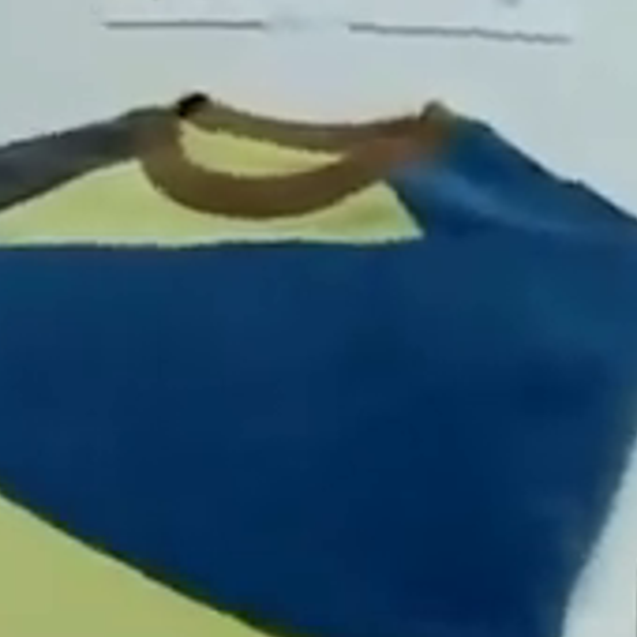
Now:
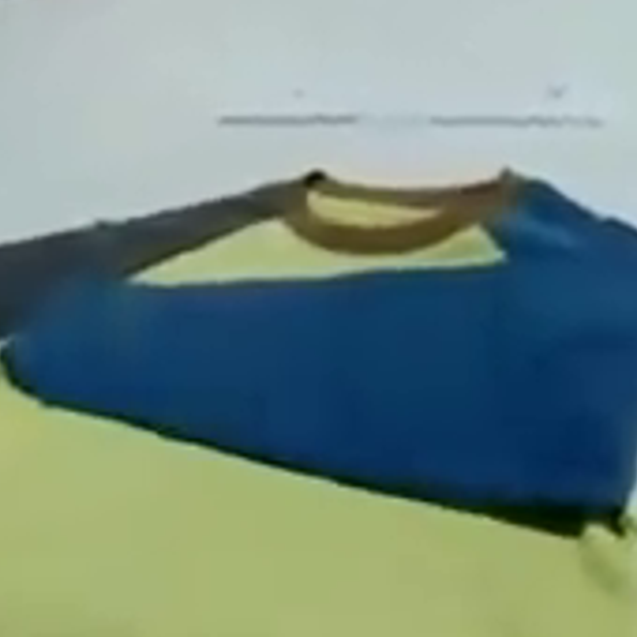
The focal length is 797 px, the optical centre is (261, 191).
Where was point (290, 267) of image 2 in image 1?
[136, 231]
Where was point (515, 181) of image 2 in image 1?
[443, 120]
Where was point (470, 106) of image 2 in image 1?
[404, 12]
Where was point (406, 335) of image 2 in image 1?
[263, 346]
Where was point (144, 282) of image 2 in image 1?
out of view
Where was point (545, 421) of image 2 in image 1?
[435, 514]
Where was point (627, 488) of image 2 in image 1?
out of view
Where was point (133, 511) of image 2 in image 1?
out of view
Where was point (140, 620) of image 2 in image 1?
out of view
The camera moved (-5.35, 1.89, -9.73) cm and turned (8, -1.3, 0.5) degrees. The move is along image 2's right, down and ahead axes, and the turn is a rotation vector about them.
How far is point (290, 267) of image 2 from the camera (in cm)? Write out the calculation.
Match in image 1: (136, 231)
Lens distortion: small
Without the rotation = (136, 231) rotated by (-8, 1.3, -0.5) degrees = (153, 345)
Disparity in x = 153 - 290 = -137 px
Pixels from centre = 153 - 261 = -108 px
Depth = (focal length × move right - pixels from centre × move ahead) / disparity = (797 × (-5.35) - (-108) × (-9.73)) / (-137) = (-4263.95 - 1050.84) / (-137) = -5314.79 / (-137) = 38.8 cm
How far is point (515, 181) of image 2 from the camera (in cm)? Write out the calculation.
Match in image 1: (443, 120)
Lens distortion: too large to triangulate
Depth ≈ 40.7 cm
